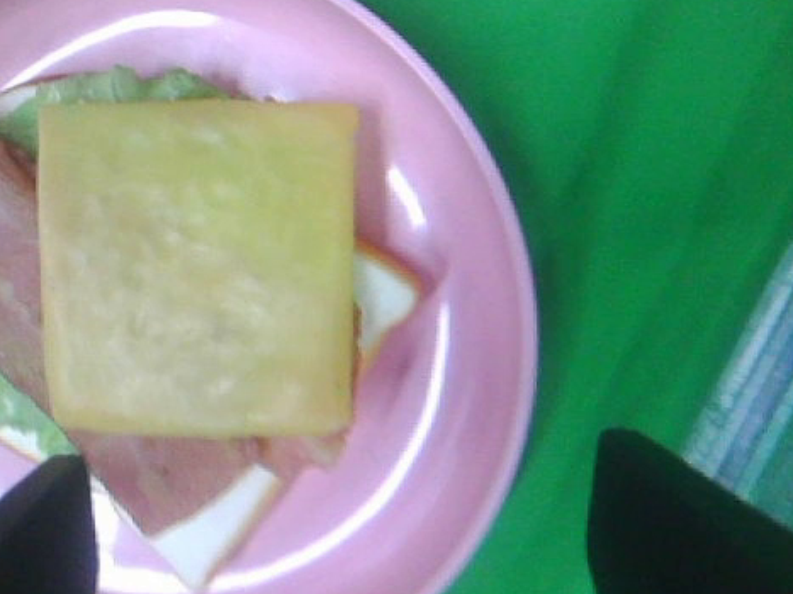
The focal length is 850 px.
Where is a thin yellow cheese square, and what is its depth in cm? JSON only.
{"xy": [196, 219], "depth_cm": 22.3}
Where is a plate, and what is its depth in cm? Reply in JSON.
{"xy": [365, 542], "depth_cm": 24.4}
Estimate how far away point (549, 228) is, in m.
0.237
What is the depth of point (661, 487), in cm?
10.0
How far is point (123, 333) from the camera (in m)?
0.224
